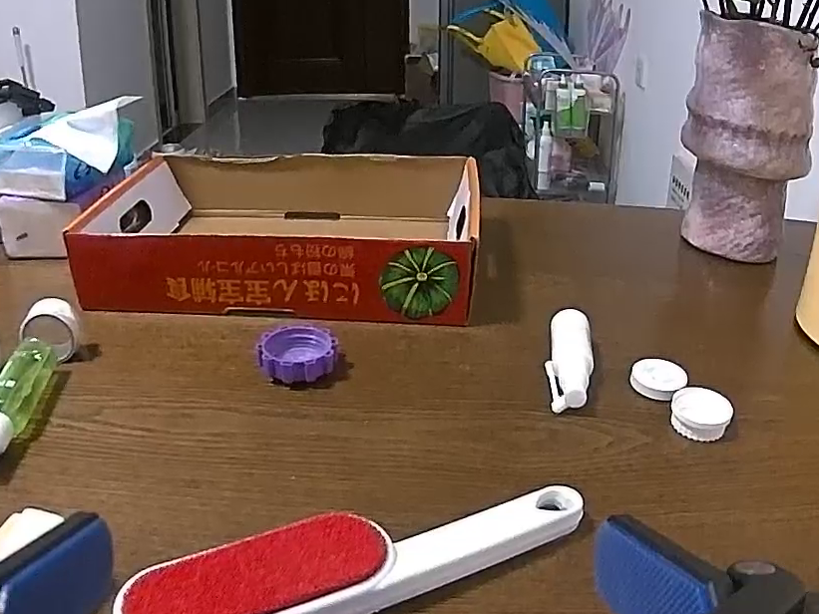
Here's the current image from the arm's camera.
If you listed the objects in the order a Hebrew reader scans a line, which comes last, the purple cap seen at (300, 355) or the white tube seen at (570, 360)?
Options: the purple cap | the white tube
the purple cap

Reading across the image the way English is read, which one comes later, the green spray bottle seen at (16, 400) or the red lint brush seen at (325, 589)?
Options: the red lint brush | the green spray bottle
the red lint brush

To get the red cardboard box seen at (275, 265) more centred, should the arm rotate the camera a bit right?
Options: no | yes
no

If the gripper drifted off the red lint brush seen at (325, 589) and ended up over the white tube seen at (570, 360), which way did it drift, right or left?
Options: right | left
right

If the vase seen at (744, 151) and the purple cap seen at (300, 355) were swept rightward together in the camera's view, which of the purple cap seen at (300, 355) or the vase seen at (744, 151) would be at the back, liable to be bumped from behind?
Options: the purple cap | the vase
the purple cap

